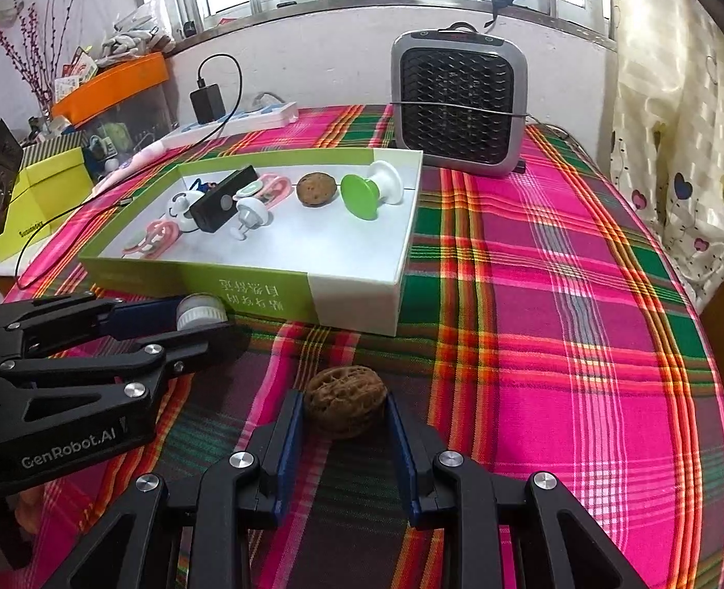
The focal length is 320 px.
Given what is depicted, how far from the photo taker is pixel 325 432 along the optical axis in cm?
10.7

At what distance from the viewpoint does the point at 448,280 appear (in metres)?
0.172

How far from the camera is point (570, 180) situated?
26.9 cm

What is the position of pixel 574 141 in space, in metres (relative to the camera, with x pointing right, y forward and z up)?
(0.340, 0.380, 0.250)

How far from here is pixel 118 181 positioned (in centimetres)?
37.9

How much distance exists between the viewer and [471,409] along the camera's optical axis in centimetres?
12.1

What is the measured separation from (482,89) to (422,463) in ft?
0.836

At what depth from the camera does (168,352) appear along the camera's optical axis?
0.350 feet

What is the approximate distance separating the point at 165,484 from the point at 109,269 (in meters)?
0.177

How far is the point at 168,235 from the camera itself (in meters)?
0.215

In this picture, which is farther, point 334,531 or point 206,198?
point 206,198

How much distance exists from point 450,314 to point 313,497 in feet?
0.345

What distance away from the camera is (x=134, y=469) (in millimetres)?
103

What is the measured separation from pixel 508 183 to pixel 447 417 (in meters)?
0.224

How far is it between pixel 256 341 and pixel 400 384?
0.239 ft

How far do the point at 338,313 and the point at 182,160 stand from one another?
0.407 metres

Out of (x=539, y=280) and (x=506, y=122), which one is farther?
(x=506, y=122)

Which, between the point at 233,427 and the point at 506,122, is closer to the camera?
the point at 233,427

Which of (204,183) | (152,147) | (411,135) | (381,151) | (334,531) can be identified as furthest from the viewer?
(152,147)

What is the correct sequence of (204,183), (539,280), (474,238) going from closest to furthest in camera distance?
(539,280) < (474,238) < (204,183)

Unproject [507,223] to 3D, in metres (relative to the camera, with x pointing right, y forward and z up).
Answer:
(0.105, 0.209, 0.052)

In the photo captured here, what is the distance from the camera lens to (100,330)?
0.382 feet

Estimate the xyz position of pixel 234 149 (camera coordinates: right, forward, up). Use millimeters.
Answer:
(-164, 366, 195)
